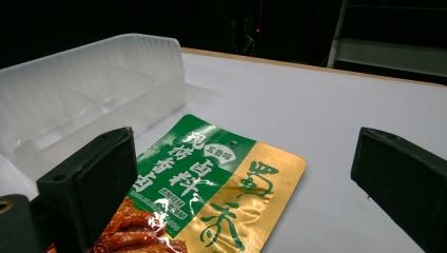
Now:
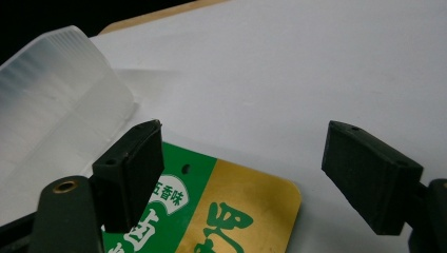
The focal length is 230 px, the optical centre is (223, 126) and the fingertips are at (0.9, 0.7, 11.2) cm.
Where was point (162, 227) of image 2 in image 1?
[217, 169]
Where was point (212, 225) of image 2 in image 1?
[252, 171]
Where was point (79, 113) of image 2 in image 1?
[151, 95]
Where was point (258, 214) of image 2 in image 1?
[282, 168]
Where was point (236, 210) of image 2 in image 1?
[268, 165]
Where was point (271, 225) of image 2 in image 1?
[289, 174]
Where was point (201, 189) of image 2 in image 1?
[245, 154]
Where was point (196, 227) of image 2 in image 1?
[242, 171]
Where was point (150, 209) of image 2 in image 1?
[206, 159]
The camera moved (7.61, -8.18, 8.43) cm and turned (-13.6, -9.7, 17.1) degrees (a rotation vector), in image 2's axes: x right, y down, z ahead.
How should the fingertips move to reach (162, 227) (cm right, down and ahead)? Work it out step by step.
Same point in image 1: (217, 169)
Lens distortion: small
Without the rotation = (217, 169) rotated by (13.6, 9.7, -17.1) degrees = (260, 109)
Disparity in y = 109 - 227 = -118 px
Pixels from centre = 109 - 126 = -17 px
Depth = (focal length * move down - pixels from centre * move ahead) / disparity = (230 * (-8.18) - (-17) * 8.43) / (-118) = (-1881.4 - (-143.31)) / (-118) = -1738.09 / (-118) = 14.7 cm
Right of the camera = (x - centre x) * depth / focal length = (162 - 223) * 14.7 / 230 = -3.9 cm
Down from the camera = (y - centre y) * depth / focal length = (227 - 126) * 14.7 / 230 = 6.5 cm
From the fingertips = (right, down, depth) - fingertips = (-3.9, 6.5, 14.7) - (0.9, 0.7, 11.2) = (-4.8, 5.8, 3.5) cm
If I closed now, would that point be between the fingertips? no
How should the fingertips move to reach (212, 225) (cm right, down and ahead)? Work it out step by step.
Same point in image 1: (252, 171)
Lens distortion: small
Without the rotation = (252, 171) rotated by (13.6, 9.7, -17.1) degrees = (296, 101)
Disparity in y = 101 - 225 = -124 px
Pixels from centre = 101 - 126 = -25 px
Depth = (focal length * move down - pixels from centre * move ahead) / disparity = (230 * (-8.18) - (-25) * 8.43) / (-124) = (-1881.4 - (-210.75)) / (-124) = -1670.65 / (-124) = 13.5 cm
Right of the camera = (x - centre x) * depth / focal length = (212 - 223) * 13.5 / 230 = -0.6 cm
Down from the camera = (y - centre y) * depth / focal length = (225 - 126) * 13.5 / 230 = 5.8 cm
From the fingertips = (right, down, depth) - fingertips = (-0.6, 5.8, 13.5) - (0.9, 0.7, 11.2) = (-1.5, 5.1, 2.3) cm
If I closed now, would that point be between the fingertips? no
